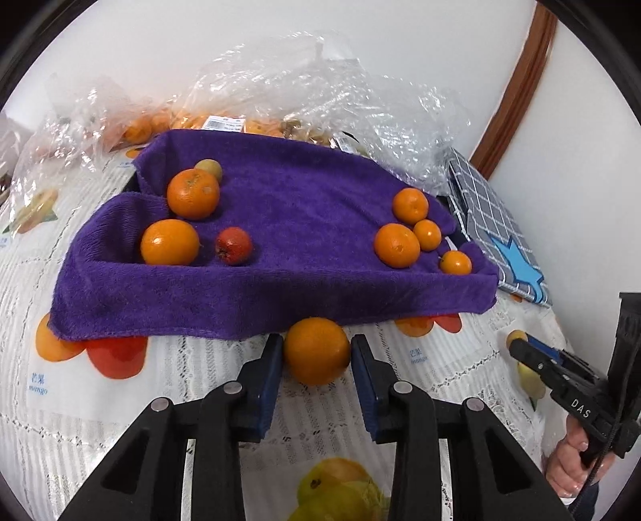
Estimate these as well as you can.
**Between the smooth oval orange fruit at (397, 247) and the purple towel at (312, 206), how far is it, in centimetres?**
9.1 centimetres

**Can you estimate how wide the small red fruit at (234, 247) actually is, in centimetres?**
2.4 centimetres

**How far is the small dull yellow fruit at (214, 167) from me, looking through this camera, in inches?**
7.5 inches

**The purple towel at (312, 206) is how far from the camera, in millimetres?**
231 millimetres

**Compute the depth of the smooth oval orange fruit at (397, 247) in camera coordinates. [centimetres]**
19.1 centimetres

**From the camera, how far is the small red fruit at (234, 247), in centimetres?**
14.2 centimetres

